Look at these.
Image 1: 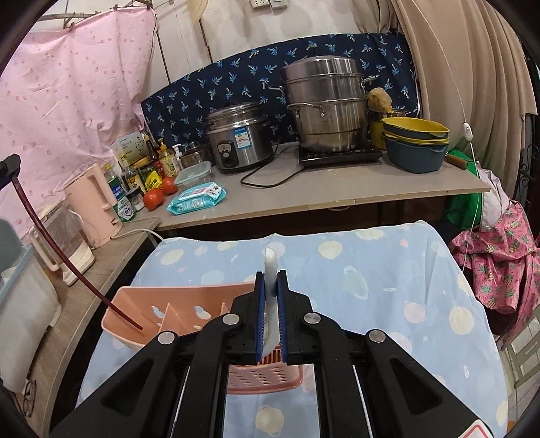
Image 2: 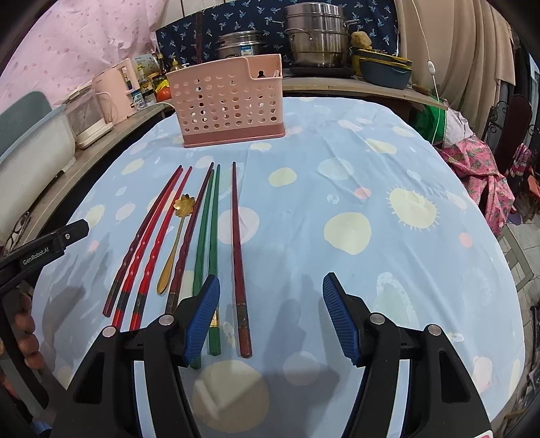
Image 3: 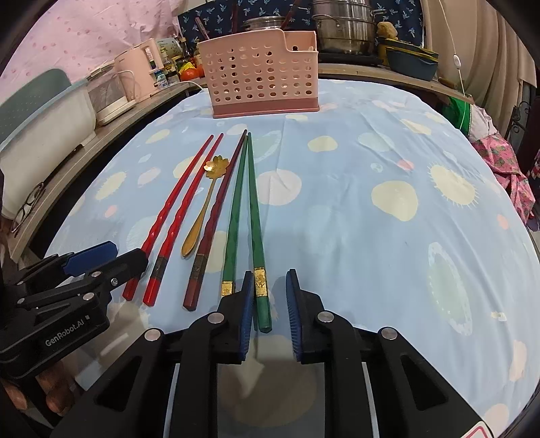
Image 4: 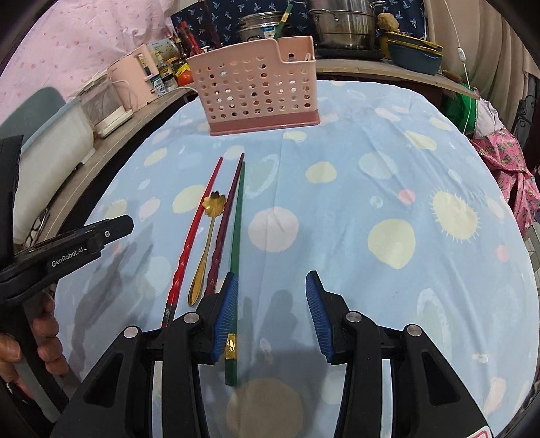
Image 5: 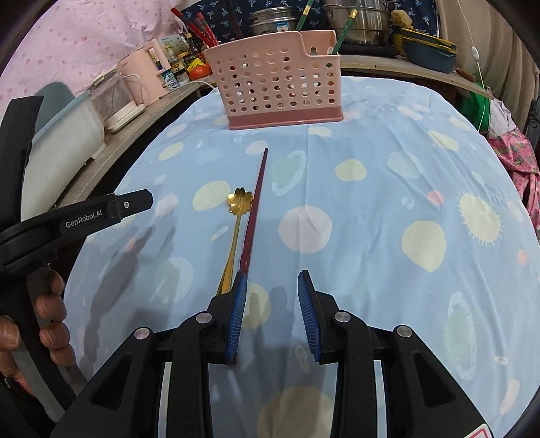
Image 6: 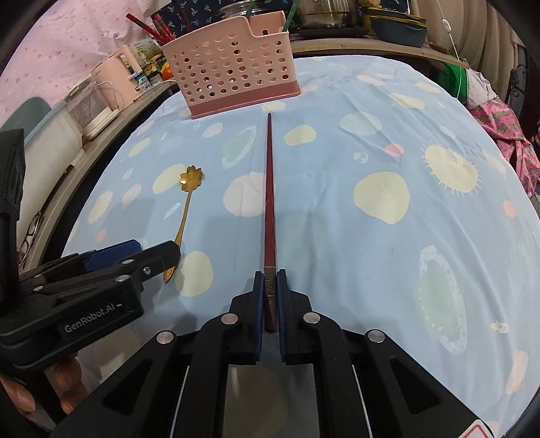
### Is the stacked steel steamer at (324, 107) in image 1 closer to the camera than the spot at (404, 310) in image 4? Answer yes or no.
no

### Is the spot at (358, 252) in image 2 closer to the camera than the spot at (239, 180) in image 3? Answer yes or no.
yes

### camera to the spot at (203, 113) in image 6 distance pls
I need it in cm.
roughly 29.3 cm

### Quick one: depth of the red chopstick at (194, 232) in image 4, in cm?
roughly 20.2 cm

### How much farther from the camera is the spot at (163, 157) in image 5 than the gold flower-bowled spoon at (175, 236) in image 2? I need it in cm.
12.1 cm

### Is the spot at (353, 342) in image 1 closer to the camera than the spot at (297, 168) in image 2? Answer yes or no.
yes

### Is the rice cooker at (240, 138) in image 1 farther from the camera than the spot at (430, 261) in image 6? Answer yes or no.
yes

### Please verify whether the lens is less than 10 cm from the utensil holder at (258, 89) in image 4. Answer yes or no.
no

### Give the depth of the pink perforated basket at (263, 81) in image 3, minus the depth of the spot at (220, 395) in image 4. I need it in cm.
15.9 cm

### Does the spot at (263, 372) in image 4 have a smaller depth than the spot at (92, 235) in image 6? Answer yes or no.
yes

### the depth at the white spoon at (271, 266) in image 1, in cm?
roughly 11.9 cm

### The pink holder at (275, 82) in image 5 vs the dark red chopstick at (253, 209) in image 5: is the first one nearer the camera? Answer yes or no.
no

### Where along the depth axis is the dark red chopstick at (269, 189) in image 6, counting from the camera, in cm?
roughly 16.6 cm

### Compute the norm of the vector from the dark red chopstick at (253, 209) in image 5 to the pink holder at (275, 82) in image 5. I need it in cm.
roughly 18.7 cm

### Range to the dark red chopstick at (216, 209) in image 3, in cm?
roughly 17.2 cm

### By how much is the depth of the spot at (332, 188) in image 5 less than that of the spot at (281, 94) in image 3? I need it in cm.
8.7 cm

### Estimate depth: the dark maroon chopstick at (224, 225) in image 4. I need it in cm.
roughly 19.9 cm

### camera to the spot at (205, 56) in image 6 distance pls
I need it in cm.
roughly 21.1 cm

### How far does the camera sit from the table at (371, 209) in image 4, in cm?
roughly 17.8 cm

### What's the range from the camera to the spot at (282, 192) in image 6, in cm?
roughly 16.2 cm

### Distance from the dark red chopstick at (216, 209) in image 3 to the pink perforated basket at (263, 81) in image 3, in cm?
roughly 23.2 cm

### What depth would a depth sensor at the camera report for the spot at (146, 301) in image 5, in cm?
roughly 16.4 cm

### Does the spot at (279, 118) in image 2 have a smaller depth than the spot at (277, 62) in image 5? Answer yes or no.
no

